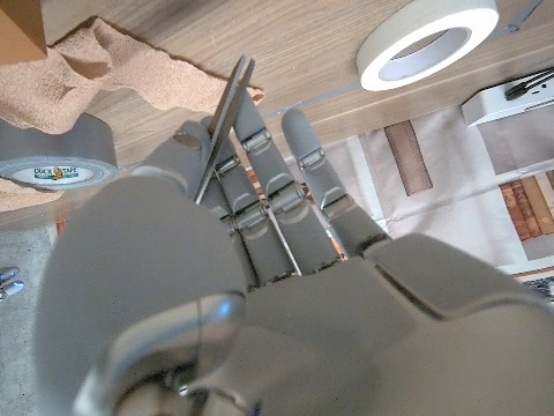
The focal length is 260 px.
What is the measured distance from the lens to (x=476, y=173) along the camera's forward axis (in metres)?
0.56

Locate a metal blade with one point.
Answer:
(226,116)

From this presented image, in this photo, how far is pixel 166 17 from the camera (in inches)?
7.11

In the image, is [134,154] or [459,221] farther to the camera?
[459,221]

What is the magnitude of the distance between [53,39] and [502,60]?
548 mm

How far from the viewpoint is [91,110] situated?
0.26 m

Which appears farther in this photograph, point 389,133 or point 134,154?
point 389,133

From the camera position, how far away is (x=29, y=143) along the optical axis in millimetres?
218

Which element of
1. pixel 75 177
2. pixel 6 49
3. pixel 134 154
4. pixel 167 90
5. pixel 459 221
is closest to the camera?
pixel 6 49

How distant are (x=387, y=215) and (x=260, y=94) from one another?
40.9 cm

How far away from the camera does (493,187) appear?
0.56m

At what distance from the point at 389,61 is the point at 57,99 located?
338mm

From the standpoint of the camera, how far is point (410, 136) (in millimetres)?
594

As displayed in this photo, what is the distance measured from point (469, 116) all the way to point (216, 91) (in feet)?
1.70

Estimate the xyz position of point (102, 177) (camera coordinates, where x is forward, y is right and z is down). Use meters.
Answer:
(0.317, -0.234, -0.038)

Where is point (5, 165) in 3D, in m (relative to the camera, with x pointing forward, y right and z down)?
(0.218, -0.263, -0.038)

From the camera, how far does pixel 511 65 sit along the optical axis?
0.44 m

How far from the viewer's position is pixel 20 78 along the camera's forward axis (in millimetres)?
174
